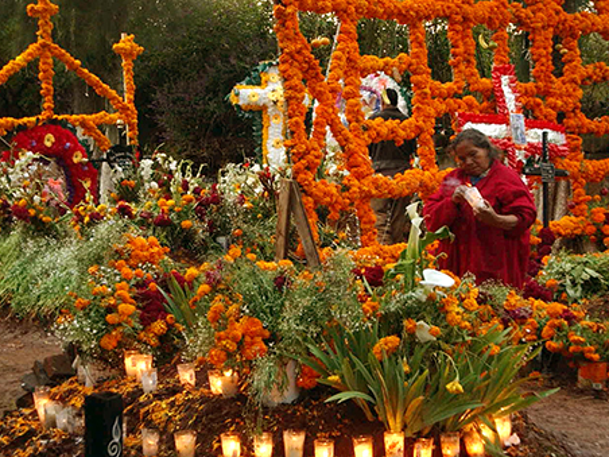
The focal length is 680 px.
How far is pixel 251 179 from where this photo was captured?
733 cm

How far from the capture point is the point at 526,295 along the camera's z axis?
15.2 feet

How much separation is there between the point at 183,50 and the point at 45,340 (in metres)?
11.4

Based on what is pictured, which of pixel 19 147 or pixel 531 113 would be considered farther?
pixel 19 147

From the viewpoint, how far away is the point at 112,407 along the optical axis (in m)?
1.77

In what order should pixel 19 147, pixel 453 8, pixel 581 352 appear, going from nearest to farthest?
1. pixel 581 352
2. pixel 453 8
3. pixel 19 147

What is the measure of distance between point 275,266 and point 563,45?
15.6 feet

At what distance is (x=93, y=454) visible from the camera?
1.77 meters

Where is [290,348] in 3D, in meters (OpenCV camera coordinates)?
(-0.06, 0.53, 3.04)

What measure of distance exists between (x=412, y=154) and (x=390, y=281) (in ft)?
15.9

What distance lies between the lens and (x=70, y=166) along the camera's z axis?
10600mm

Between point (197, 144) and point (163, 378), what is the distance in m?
12.1

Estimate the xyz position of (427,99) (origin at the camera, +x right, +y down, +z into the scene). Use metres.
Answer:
(1.08, -1.13, 5.88)

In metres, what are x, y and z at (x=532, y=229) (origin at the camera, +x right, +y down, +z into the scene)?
(2.41, 0.01, 7.05)

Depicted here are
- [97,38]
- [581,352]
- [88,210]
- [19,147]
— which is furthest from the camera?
[97,38]

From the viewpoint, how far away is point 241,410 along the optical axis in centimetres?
321

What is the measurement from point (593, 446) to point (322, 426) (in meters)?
1.47

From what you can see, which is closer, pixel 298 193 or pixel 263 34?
pixel 298 193

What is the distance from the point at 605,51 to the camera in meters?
12.8

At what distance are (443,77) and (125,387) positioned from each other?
1244 centimetres

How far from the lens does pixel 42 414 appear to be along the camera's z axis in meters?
3.51

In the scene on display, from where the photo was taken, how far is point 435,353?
2.97 m
